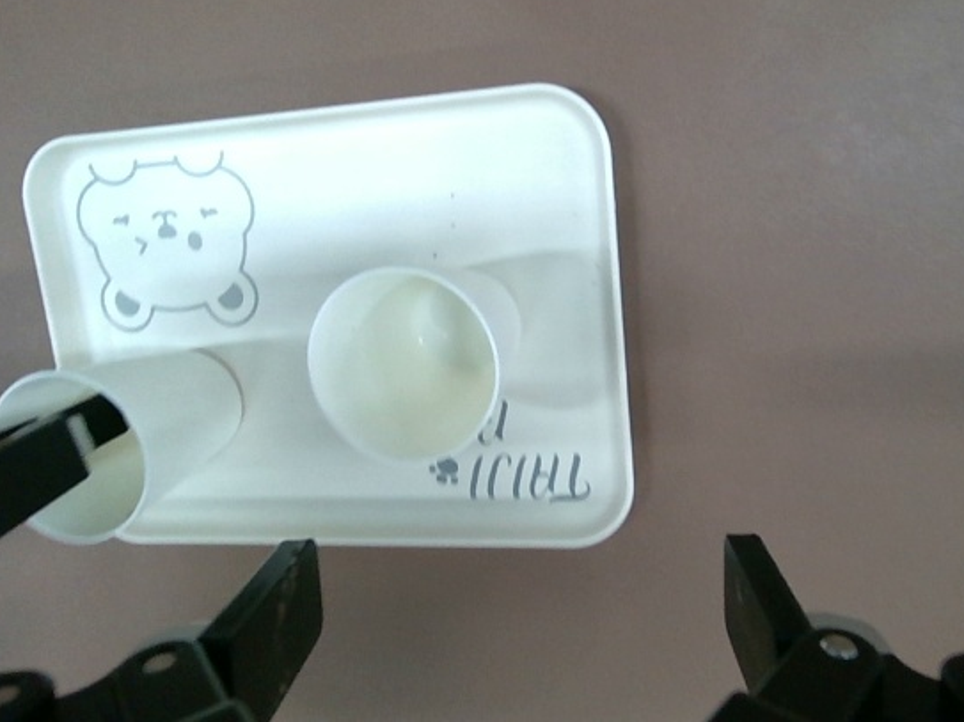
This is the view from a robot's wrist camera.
- After a 23 centimetres push forward along its pointing axis, is the end effector still shy of the tray @ (485,180)? Write 1 for yes and 0 for no.
- 0
- Left or right of the gripper: the tray @ (485,180)?
- left
- What tool-frame translation puts the tip on the cup @ (410,350)? Spell it out.
- left: seven centimetres; up: one centimetre; forward: eighteen centimetres
- which way in the cam pic up or down so the jaws face the tray @ (485,180)
- up
